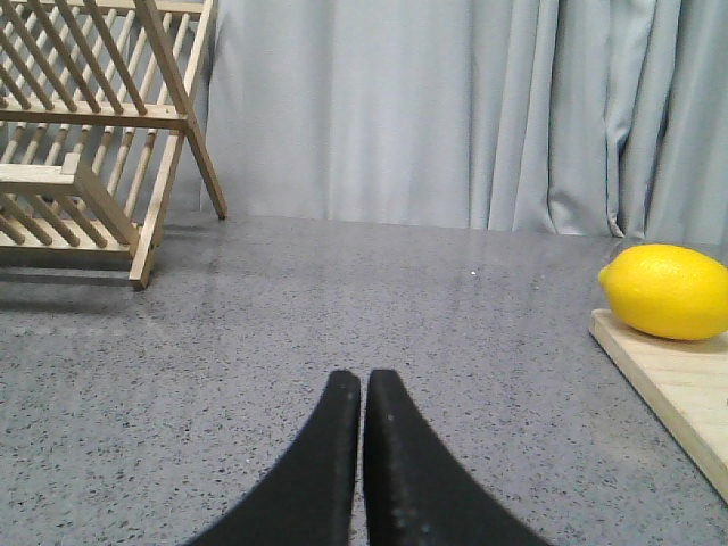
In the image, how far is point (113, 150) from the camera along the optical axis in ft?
1.933

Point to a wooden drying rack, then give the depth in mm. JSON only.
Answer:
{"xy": [92, 126], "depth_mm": 585}

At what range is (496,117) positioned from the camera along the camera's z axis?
73.6 cm

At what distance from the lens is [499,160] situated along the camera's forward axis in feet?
2.440

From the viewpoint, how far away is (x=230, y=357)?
37.1 cm

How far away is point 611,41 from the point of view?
26.74 inches

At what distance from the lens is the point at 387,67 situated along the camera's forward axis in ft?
2.421

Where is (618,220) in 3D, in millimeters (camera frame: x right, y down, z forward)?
(342, -40, 761)

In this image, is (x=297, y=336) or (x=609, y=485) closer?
(x=609, y=485)

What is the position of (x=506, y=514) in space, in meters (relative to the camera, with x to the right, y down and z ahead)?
(0.017, 0.032, 0.069)

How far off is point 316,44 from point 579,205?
1.334ft

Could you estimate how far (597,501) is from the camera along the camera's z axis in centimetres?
25.4

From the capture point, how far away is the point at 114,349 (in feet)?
1.231

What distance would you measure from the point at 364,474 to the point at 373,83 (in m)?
0.692

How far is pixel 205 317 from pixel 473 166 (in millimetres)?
461

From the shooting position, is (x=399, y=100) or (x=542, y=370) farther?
(x=399, y=100)

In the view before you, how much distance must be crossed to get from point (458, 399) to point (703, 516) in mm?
129

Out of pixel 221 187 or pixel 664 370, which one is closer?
pixel 664 370
